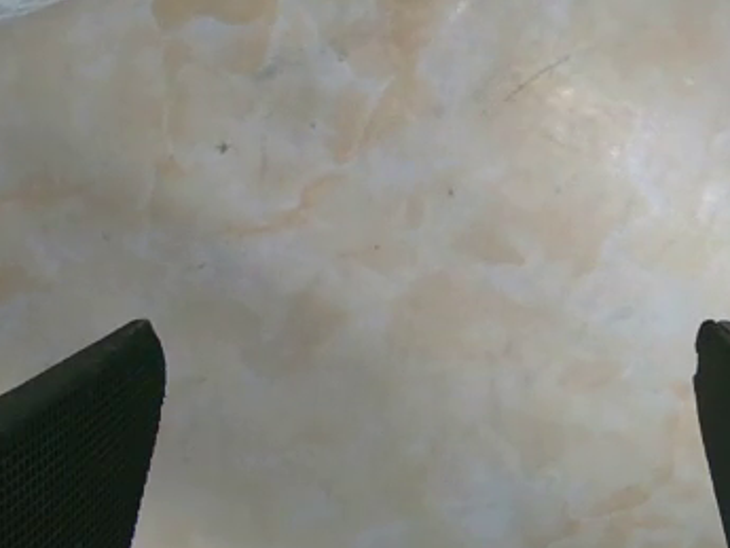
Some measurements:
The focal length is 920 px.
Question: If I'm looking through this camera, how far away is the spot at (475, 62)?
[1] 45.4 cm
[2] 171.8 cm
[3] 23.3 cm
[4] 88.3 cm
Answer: 3

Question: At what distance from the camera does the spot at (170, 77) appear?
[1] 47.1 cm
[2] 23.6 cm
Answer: 2

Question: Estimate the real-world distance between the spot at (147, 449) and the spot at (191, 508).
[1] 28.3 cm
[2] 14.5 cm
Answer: 2

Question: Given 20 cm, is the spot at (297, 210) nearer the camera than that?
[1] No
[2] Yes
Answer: 1

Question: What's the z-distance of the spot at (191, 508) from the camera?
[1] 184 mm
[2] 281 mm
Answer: 2

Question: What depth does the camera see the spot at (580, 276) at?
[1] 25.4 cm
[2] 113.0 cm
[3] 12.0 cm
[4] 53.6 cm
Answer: 1

